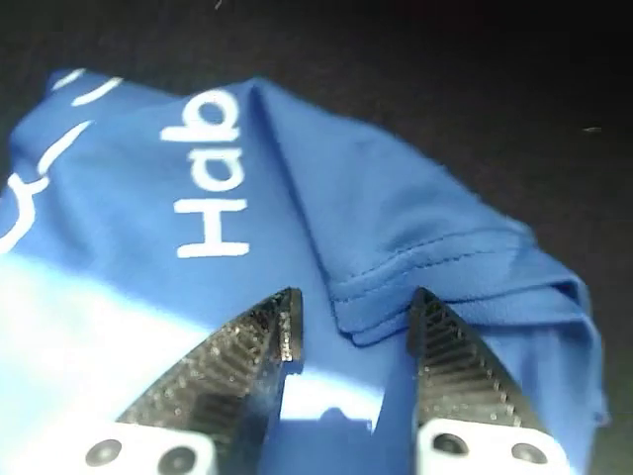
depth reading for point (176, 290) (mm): 135
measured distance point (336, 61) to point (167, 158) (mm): 76
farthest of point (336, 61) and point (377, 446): point (336, 61)
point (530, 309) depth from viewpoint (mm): 131
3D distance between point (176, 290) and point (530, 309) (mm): 105
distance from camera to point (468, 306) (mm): 134
